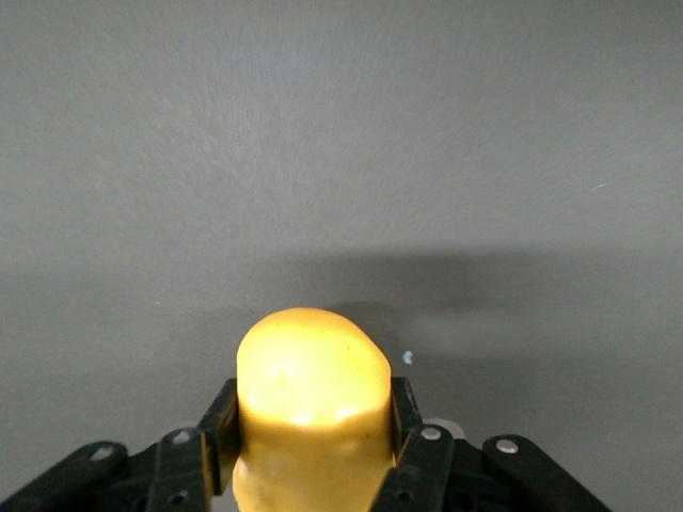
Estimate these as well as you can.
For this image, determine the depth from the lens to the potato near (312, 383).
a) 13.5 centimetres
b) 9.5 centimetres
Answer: a)
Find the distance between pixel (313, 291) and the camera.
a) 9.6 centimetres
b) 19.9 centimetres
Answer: b)
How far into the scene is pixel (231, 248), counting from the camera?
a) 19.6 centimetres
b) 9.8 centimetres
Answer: a)
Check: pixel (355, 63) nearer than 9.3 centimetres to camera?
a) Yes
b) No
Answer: b)
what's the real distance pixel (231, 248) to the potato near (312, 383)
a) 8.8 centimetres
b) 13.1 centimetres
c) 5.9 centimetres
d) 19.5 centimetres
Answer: a)
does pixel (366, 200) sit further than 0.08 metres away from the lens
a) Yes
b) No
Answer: a)
